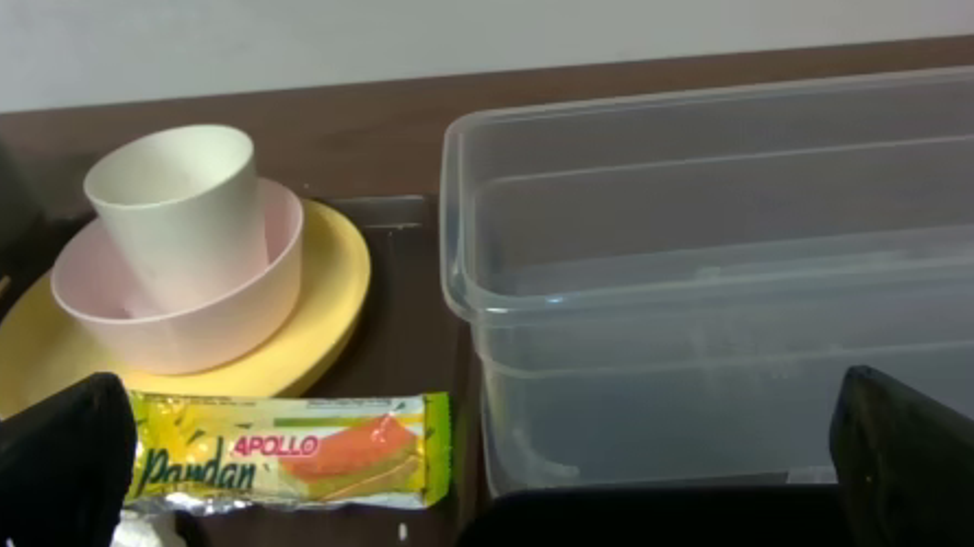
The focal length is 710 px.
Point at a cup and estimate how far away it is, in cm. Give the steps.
Location: (195, 198)
Endpoints: (113, 240), (256, 192)
Size in the image = √((256 − 113)² + (240 − 192)²) = 151 px
Real size ≈ 6.6 cm
Distance = focal length × real size / size in the image = 710 × 6.6 / 151 = 31.0 cm
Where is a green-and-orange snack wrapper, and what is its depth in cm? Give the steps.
Location: (228, 451)
Endpoints: (288, 504), (289, 399)
Size in the image = √((289 − 288)² + (504 − 399)²) = 105 px
Real size ≈ 4.2 cm
Distance = focal length × real size / size in the image = 710 × 4.2 / 105 = 28.4 cm
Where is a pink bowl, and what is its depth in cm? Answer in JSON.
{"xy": [191, 340], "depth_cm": 31.3}
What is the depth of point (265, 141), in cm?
54.7
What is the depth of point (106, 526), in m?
0.09
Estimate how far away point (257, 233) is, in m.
0.33
